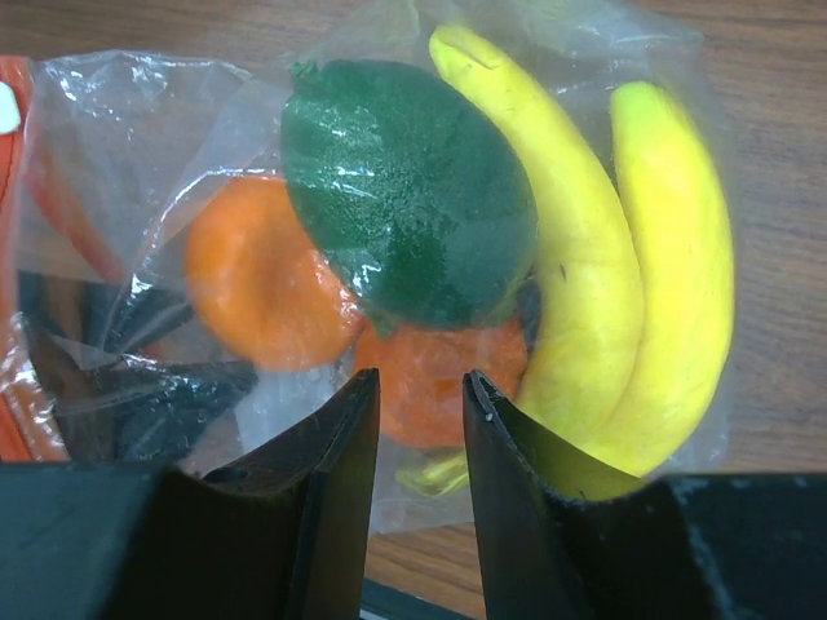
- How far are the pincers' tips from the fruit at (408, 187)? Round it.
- Roughly 0.06 meters
